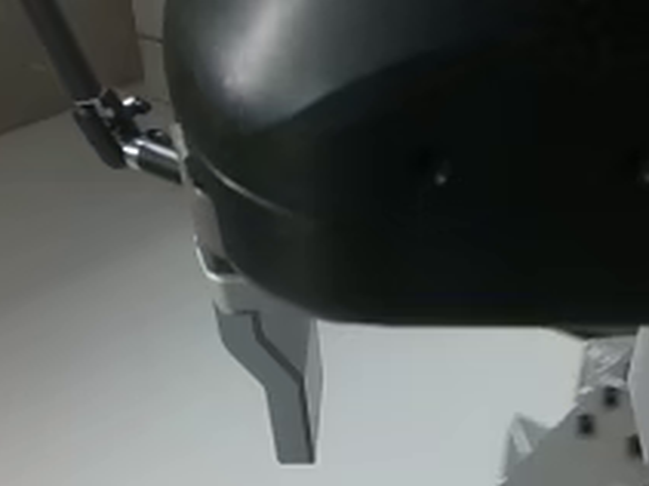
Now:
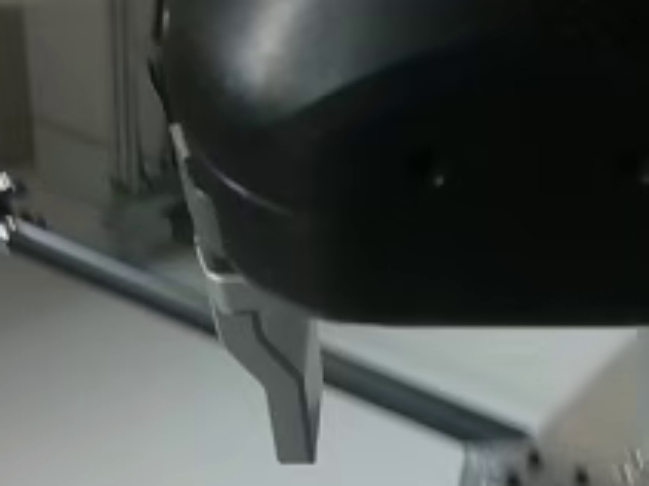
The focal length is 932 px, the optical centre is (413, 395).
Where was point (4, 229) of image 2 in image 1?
[133, 146]
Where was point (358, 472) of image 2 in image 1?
[475, 369]
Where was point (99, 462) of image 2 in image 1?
[229, 371]
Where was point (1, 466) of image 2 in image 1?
[140, 378]
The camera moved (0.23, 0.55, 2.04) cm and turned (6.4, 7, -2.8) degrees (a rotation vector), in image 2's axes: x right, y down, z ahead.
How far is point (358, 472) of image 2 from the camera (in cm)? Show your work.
Same point in image 1: (475, 369)
Lens distortion: small
Corrected for the turn = (475, 369) rotated by (-6.4, -7, 2.8) degrees = (360, 474)
Disparity in x = 360 - 358 = 2 px, too small to triangulate
Depth by eye: about 169.3 cm
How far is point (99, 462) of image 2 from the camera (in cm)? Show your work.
Same point in image 1: (229, 371)
Lens distortion: small
Corrected for the turn = (229, 371) rotated by (-6.4, -7, 2.8) degrees = (105, 464)
Disparity in x = 105 - 99 = 6 px, too small to triangulate
Depth by eye: about 162.9 cm
